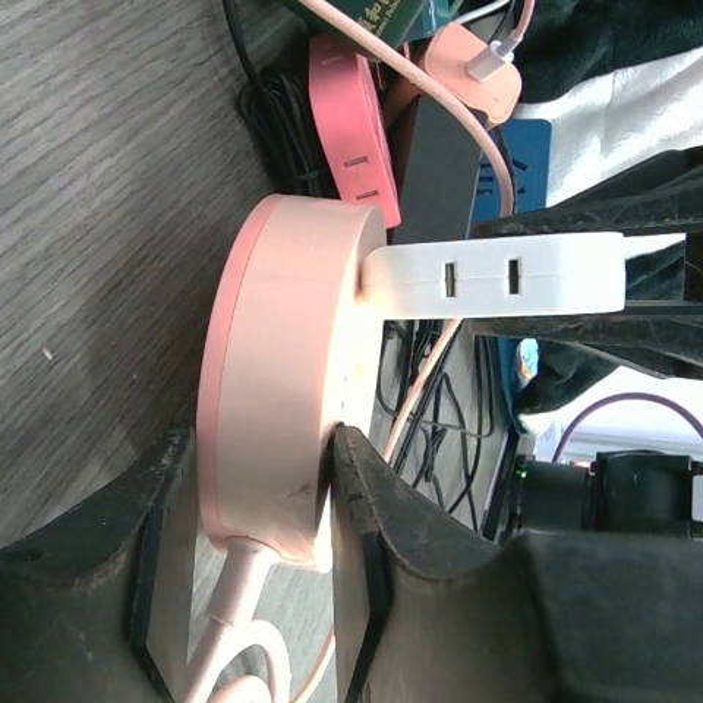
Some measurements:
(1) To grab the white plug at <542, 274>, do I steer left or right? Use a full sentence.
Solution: To center on the white plug at <542, 274>, the arm must translate right.
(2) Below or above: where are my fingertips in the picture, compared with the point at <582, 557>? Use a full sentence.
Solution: In the picture, the fingertips are above the point at <582, 557>.
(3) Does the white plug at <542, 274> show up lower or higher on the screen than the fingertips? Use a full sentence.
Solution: In the picture, the white plug at <542, 274> appears higher than the fingertips.
